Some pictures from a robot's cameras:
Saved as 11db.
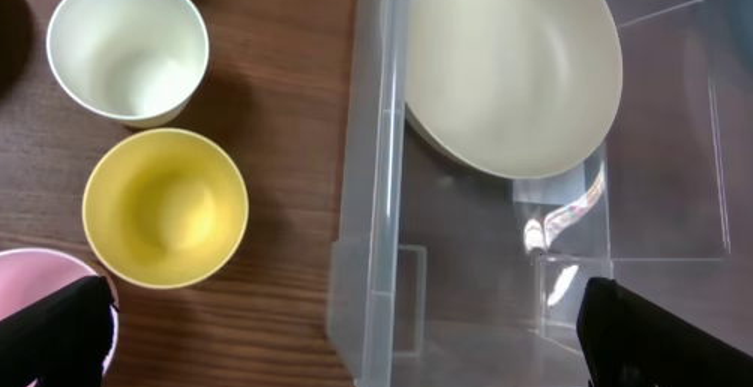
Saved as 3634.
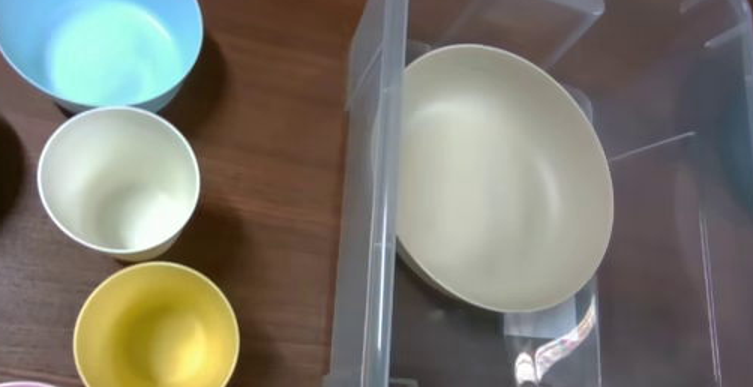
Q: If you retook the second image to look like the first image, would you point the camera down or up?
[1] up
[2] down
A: 2
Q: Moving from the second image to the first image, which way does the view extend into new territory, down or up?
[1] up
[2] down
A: 2
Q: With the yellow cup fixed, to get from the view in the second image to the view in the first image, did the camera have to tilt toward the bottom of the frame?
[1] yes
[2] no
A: 1
